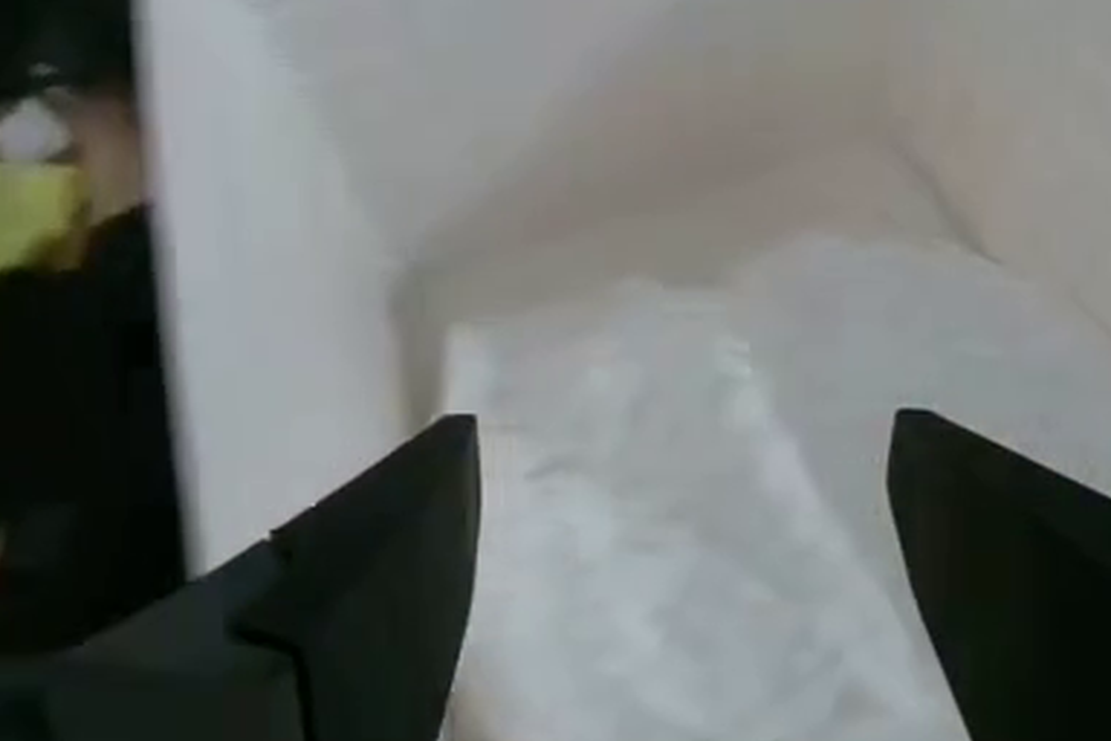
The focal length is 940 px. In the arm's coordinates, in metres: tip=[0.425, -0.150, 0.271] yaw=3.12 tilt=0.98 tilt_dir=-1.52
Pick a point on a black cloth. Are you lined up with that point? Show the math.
Black cloth: at (24, 415)
Where the gripper would land if lowered straight down: (718, 730)
Gap right in the picture: about -0.279 m
Gap up in the picture: about 0.129 m
Picture right, in the arm's axes = (cos(yaw), sin(yaw)) = (cos(3.12), sin(3.12)) = (-1.000, 0.022)
Picture up, in the arm's axes = (-sin(yaw), cos(yaw)) = (-0.022, -1.000)
Move = gap right * picture right + gap up * picture up = -0.279 * (-1.000, 0.022) + 0.129 * (-0.022, -1.000) = (0.276, -0.135) m
Goal = tip + move = (0.425, -0.150) + (0.276, -0.135) = (0.701, -0.285) m
Length of the move = sqrt(0.276^2 + (-0.135)^2) = 0.307 m
Lined up (within 0.02 m)? 0.307 >= 0.02, so no
